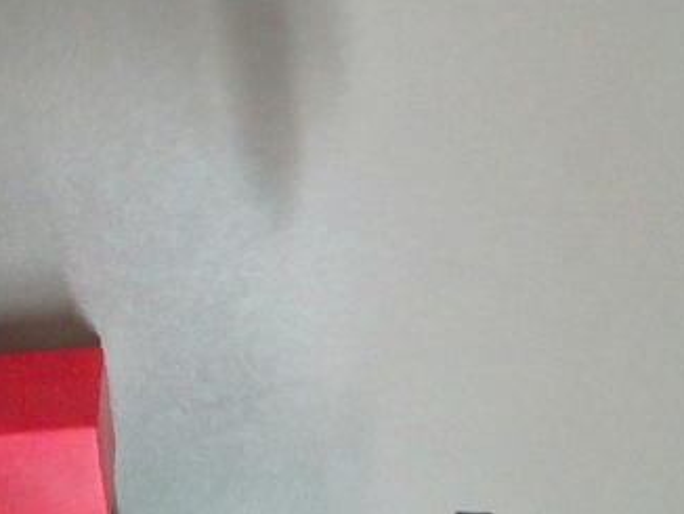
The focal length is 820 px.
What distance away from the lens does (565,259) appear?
23.9cm

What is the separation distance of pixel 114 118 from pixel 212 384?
0.083m

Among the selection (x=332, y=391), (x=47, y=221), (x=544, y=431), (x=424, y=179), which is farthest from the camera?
(x=544, y=431)

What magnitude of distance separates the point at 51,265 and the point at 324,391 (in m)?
0.088

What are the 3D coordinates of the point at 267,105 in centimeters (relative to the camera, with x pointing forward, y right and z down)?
(19.9, -1.9, -3.7)

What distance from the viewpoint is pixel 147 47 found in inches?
7.25

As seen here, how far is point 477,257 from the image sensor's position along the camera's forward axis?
0.232m

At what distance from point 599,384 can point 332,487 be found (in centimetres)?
9.0

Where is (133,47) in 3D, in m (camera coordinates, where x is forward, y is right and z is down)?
(0.183, -0.048, -0.048)

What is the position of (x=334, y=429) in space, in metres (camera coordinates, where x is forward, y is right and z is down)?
(0.247, -0.003, 0.052)

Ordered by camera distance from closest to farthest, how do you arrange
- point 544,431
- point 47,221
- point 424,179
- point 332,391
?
1. point 47,221
2. point 424,179
3. point 332,391
4. point 544,431

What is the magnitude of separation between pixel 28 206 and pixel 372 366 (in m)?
0.108

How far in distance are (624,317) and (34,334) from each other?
0.172 metres

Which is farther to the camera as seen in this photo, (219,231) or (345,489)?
(345,489)

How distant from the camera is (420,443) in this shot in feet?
0.846

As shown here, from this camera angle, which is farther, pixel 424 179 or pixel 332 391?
pixel 332 391

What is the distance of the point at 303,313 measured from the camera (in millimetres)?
228

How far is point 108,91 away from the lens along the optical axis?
185 millimetres

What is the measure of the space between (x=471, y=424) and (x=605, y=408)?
0.045m

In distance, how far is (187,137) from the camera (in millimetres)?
196

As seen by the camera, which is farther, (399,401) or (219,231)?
(399,401)

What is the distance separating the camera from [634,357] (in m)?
0.262

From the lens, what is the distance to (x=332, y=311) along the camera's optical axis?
0.229 metres
